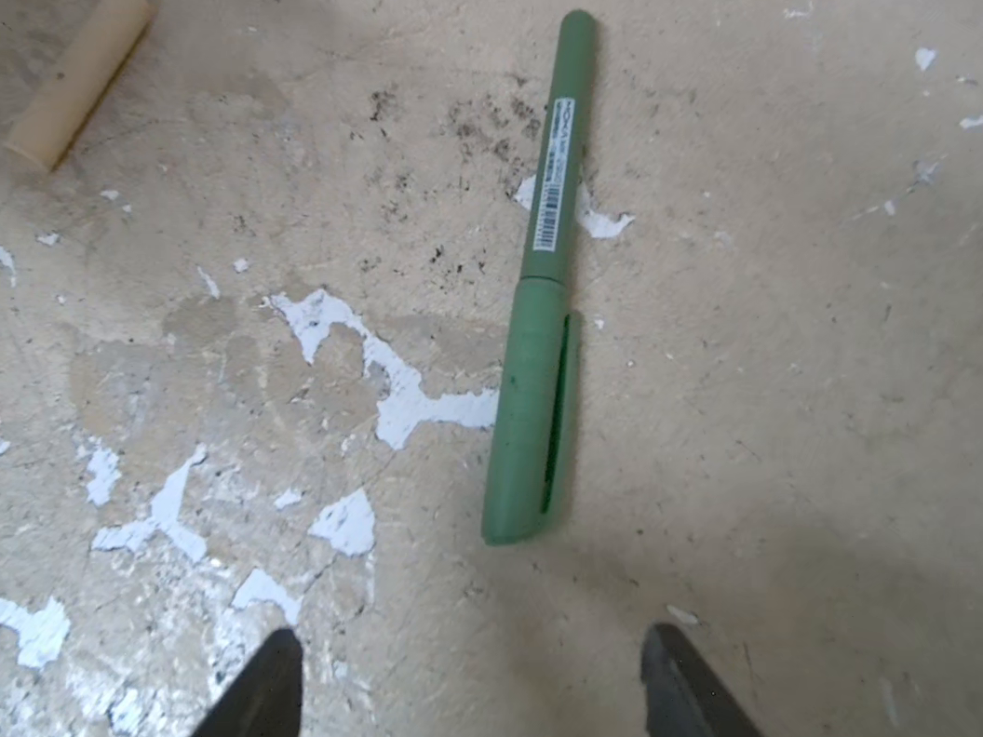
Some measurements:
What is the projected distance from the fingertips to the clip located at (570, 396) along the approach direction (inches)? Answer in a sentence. Depth-wise, along the approach, the clip located at (570, 396) lies in front of the fingers by 2.6 inches.
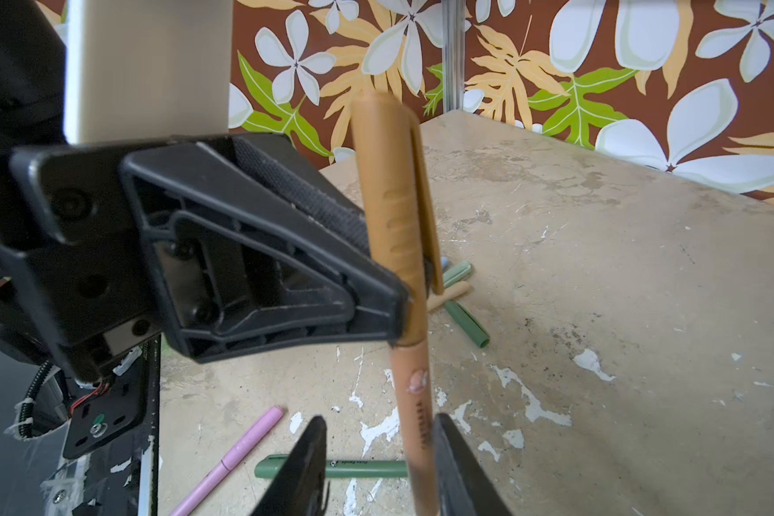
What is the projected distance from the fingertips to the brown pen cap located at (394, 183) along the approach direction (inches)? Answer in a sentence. Depth-wise, along the approach, the brown pen cap located at (394, 183) lies in front of the fingers by 0.2 inches.
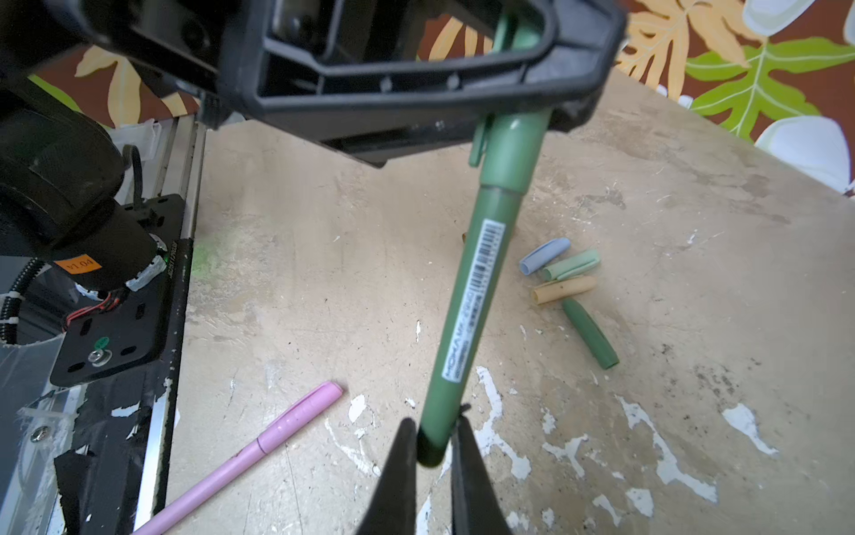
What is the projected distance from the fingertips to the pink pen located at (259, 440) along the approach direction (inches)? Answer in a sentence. Depth-wise, along the approach, the pink pen located at (259, 440) lies in front of the fingers by 2.7 inches.
